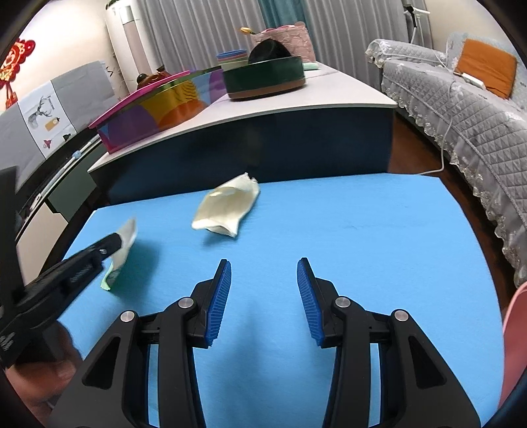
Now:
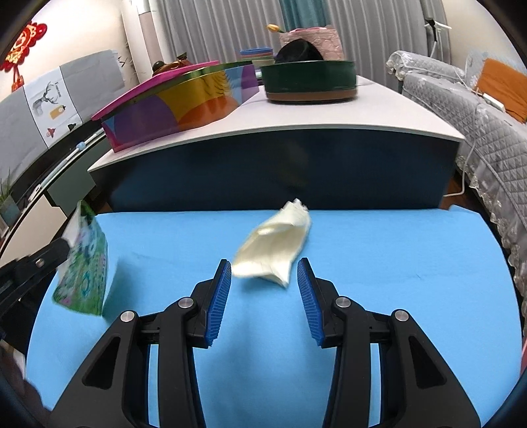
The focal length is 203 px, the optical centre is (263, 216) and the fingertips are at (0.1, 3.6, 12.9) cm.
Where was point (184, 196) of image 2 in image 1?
[166, 183]
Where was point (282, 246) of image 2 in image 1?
[233, 207]
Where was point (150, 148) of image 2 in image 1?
[136, 147]
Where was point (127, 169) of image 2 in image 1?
[121, 167]
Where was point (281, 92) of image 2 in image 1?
[239, 91]
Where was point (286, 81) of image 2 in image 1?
[240, 82]
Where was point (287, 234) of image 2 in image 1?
[237, 197]
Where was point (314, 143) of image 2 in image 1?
[266, 127]
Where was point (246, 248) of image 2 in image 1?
[202, 208]
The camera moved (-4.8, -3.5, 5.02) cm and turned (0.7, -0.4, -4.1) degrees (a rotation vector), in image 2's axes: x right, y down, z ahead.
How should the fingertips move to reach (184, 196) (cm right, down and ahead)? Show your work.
Match in image 1: (166, 183)
Lens distortion: too large to triangulate
Depth by eye ≈ 26.5 cm
Right of the camera ≈ -10.9 cm
Down from the camera ≈ -2.7 cm
From the fingertips = (right, down, depth) − fingertips = (-10.9, -2.7, 26.5) − (0.1, 3.6, 12.9) = (-11.0, -6.3, 13.6) cm
Is that point where the fingertips would close? no
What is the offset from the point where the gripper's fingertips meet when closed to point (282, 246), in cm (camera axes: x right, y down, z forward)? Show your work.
Match in image 1: (233, 207)
Lens distortion: small
With the camera's turn undone = (233, 207) rotated by (-0.7, 0.4, 4.1) degrees = (235, 207)
Disparity in x = 235 − 282 = -47 px
Pixels from centre = 235 − 263 = -28 px
Depth = (focal length × move right − pixels from centre × move ahead) / disparity = (203 × (-4.8) − (-28) × 5.02) / (-47) = (-974.4 − (-140.56)) / (-47) = -833.84 / (-47) = 17.7 cm
Right of the camera = (x − centre x) × depth / focal length = (282 − 263) × 17.7 / 203 = 1.7 cm
Down from the camera = (y − centre y) × depth / focal length = (246 − 216) × 17.7 / 203 = 2.6 cm
From the fingertips = (right, down, depth) − fingertips = (1.7, 2.6, 17.7) − (0.1, 3.6, 12.9) = (1.6, -1.0, 4.8) cm
Is that point where the fingertips would close? no
